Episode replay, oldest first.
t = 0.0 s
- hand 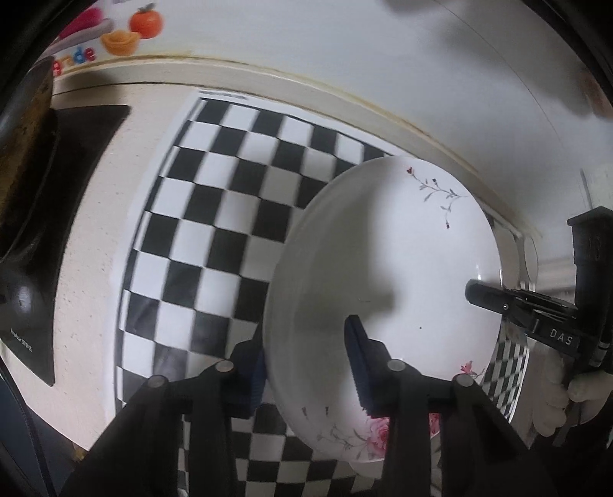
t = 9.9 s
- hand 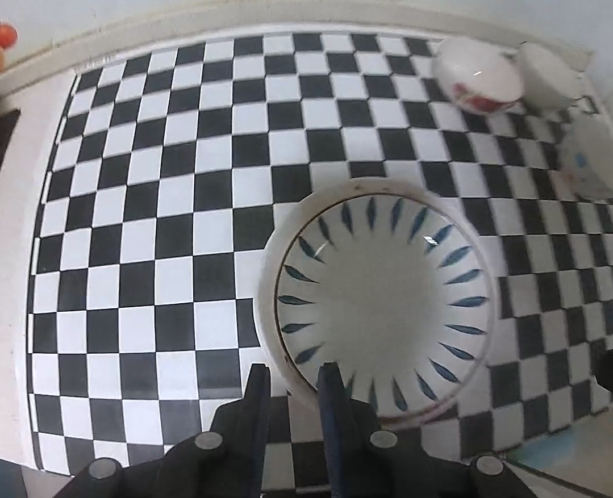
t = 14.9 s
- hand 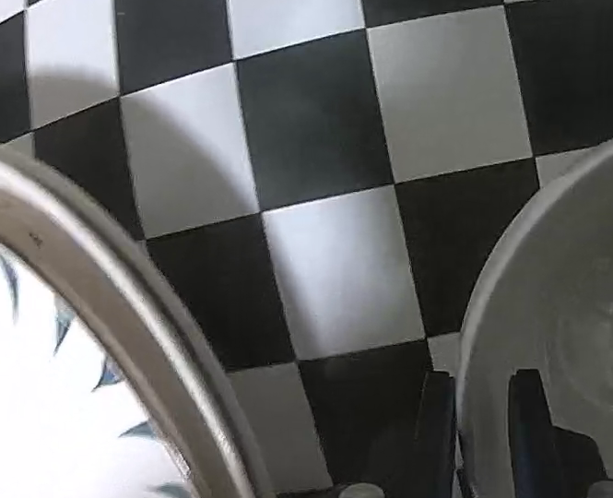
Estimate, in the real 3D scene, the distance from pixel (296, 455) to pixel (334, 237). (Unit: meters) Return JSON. {"answer_m": 0.07}
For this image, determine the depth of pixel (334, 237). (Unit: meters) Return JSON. {"answer_m": 0.16}
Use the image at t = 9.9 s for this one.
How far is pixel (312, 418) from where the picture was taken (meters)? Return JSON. {"answer_m": 0.29}
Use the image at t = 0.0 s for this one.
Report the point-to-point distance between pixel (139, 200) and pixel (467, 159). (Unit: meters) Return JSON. {"answer_m": 0.57}
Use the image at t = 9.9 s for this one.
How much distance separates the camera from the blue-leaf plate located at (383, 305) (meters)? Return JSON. {"answer_m": 0.30}
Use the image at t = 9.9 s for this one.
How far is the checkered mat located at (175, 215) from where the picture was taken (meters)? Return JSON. {"answer_m": 0.34}
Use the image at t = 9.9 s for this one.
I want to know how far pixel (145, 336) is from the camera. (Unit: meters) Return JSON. {"answer_m": 0.30}
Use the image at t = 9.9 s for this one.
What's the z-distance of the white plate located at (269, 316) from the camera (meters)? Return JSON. {"answer_m": 0.27}
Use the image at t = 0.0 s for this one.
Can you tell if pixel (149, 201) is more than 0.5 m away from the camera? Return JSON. {"answer": false}
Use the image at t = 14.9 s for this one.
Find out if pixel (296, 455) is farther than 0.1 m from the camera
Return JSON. {"answer": true}
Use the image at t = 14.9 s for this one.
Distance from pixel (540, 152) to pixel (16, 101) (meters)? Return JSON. {"answer_m": 0.18}
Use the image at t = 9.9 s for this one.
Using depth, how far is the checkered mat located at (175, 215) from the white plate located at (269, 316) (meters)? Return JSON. {"answer_m": 0.15}
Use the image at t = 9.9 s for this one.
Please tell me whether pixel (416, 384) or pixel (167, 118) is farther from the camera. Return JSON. {"answer": "pixel (167, 118)"}
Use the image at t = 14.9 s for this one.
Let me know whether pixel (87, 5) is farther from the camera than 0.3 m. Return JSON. {"answer": false}
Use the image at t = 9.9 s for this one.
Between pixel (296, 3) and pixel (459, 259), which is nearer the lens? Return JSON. {"answer": "pixel (459, 259)"}
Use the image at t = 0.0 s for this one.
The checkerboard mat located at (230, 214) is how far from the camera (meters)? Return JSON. {"answer_m": 0.27}
